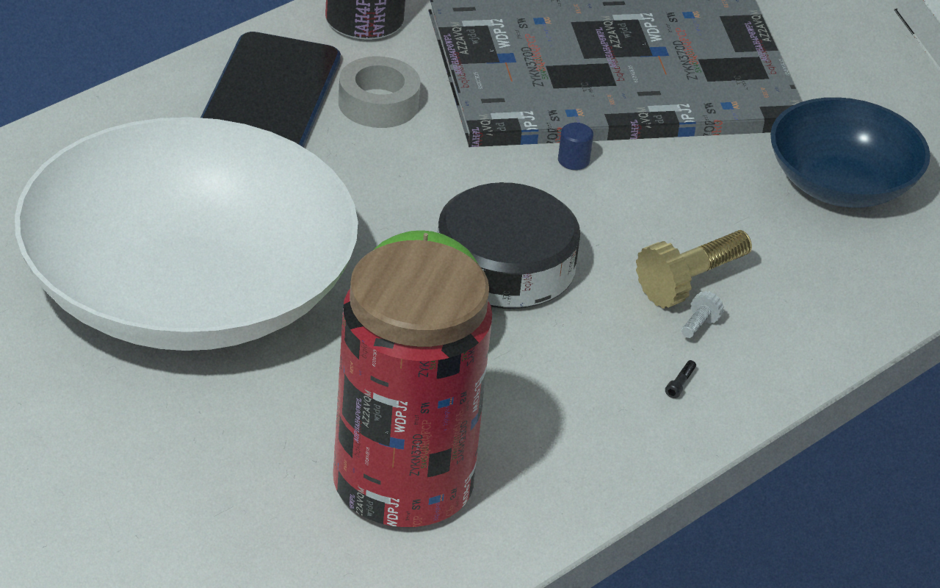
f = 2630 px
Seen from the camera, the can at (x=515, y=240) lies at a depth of 5.1 ft.
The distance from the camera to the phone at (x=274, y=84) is 5.6 ft.
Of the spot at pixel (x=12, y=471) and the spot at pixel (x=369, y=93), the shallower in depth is the spot at pixel (x=12, y=471).
